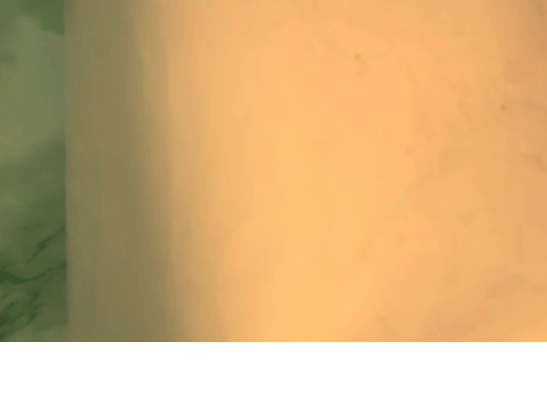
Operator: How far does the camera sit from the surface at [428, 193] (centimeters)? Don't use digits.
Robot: Six centimetres.
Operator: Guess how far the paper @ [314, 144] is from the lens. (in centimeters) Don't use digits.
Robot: Five centimetres.
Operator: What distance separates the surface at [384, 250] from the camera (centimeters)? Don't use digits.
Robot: Five centimetres.
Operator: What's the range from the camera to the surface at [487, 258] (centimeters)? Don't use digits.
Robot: Six centimetres.
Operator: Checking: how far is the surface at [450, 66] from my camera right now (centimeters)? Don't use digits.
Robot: Seven centimetres.
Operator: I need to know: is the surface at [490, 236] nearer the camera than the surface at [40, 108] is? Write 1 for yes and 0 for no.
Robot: 1
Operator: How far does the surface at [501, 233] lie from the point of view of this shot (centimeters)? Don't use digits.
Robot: Seven centimetres.
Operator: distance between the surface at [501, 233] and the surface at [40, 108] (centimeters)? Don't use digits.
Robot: Eleven centimetres.
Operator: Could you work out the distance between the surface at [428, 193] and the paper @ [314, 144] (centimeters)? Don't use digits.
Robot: Two centimetres.
